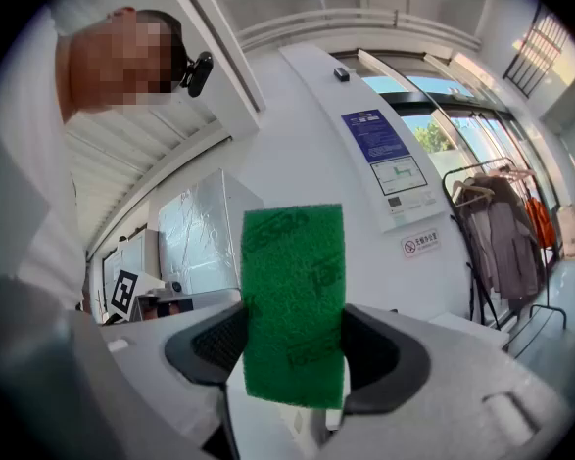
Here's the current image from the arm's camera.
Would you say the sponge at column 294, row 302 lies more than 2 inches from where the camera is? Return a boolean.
true
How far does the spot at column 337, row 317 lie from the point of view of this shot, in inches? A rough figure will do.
around 3 inches
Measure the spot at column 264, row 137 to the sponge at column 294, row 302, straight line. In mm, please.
around 1250 millimeters
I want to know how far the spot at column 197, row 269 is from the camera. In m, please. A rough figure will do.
around 0.48 meters
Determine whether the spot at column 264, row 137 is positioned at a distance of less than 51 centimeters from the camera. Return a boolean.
false
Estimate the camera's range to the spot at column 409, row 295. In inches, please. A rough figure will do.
around 23 inches
